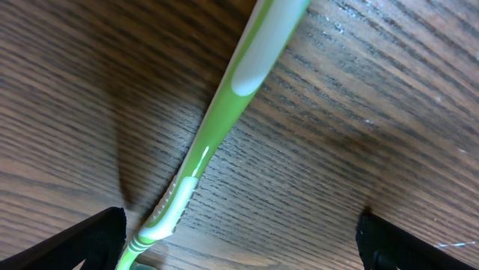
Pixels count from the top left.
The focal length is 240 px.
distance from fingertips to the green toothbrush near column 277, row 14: 0.074 m
